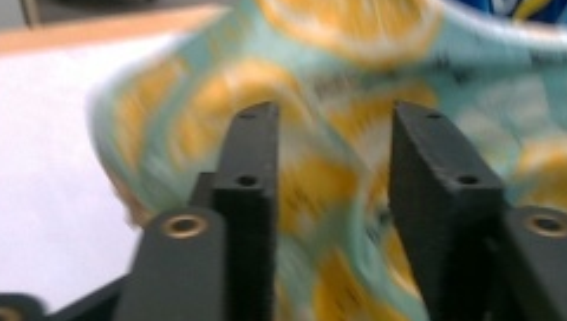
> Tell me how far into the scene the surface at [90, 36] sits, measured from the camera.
Around 0.538 m.
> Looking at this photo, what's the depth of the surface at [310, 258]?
0.132 m.
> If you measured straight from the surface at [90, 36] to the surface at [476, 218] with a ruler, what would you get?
Around 0.537 m.
